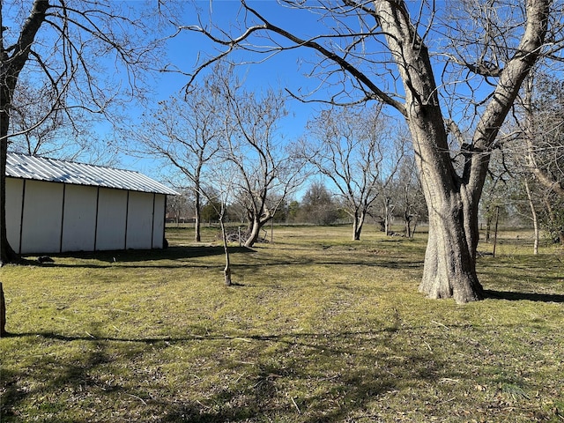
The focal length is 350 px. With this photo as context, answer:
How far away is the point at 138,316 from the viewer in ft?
14.6

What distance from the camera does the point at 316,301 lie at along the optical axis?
18.0ft

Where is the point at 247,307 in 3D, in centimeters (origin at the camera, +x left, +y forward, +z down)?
(50, 504, 139)

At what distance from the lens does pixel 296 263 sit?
411 inches

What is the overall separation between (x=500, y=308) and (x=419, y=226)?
153ft

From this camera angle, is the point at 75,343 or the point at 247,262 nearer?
the point at 75,343

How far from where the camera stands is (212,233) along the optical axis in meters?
30.4

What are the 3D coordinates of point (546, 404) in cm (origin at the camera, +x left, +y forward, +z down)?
(-184, 243, 134)

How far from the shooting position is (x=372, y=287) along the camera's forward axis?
6746 millimetres

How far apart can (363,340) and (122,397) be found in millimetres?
2356

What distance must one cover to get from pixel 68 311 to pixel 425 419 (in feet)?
14.6

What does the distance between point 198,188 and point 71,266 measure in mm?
3857

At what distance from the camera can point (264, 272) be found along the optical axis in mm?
8430

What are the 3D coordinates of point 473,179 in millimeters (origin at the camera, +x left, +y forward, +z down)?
(-2943, 5363, -494)

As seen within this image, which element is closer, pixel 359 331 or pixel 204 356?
pixel 204 356

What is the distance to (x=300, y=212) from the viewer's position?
164 feet

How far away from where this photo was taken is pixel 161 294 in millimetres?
5793

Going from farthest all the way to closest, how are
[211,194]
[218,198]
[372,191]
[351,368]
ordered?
[372,191]
[211,194]
[218,198]
[351,368]

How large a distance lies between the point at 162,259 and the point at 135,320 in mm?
6736

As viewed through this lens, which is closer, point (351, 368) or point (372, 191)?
point (351, 368)

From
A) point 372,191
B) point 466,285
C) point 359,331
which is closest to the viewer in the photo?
point 359,331

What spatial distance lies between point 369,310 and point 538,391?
8.05 feet

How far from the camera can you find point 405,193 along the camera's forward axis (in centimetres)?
2742
